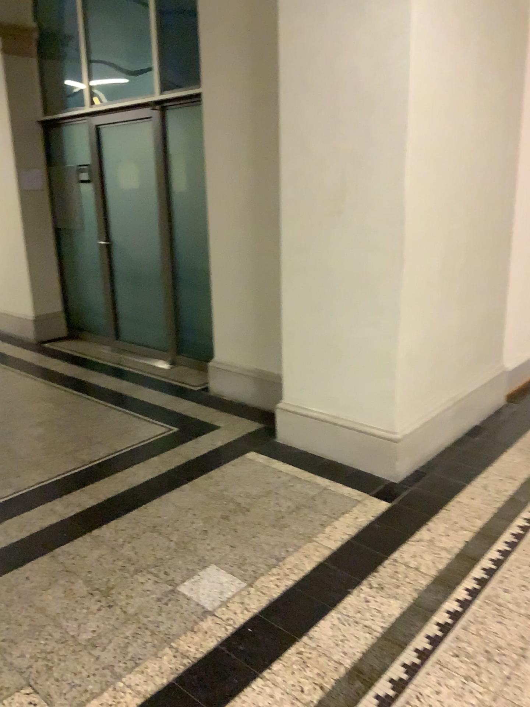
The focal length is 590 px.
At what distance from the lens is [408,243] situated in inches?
110

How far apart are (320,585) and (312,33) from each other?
2.54 meters

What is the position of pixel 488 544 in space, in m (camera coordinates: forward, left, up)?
(2.51, -0.96, -0.84)

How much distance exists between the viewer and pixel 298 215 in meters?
3.19

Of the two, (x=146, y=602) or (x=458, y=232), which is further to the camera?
(x=458, y=232)

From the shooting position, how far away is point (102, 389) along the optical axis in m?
4.56

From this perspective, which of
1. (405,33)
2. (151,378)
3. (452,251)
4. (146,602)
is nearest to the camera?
(146,602)

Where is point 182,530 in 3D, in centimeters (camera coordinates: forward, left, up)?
(266, 37, -83)

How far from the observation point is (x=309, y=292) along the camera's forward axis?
3.25 meters

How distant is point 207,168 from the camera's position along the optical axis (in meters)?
4.14

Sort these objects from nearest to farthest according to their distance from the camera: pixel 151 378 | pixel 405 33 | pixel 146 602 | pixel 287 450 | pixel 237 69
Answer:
pixel 146 602 < pixel 405 33 < pixel 287 450 < pixel 237 69 < pixel 151 378

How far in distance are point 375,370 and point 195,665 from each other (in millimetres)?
1676

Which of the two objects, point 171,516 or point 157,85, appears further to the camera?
point 157,85

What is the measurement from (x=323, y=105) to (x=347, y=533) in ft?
6.75

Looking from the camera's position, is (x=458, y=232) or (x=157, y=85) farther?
(x=157, y=85)

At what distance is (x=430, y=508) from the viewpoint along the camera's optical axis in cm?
280

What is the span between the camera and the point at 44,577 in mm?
2359

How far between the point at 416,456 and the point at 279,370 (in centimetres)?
120

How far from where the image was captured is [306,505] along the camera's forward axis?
2846mm

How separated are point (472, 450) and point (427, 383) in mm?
554

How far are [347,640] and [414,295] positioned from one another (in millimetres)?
1595

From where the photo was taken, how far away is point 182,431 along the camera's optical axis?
3.76 meters

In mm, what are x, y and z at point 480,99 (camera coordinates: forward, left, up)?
(3111, -1140, 1297)
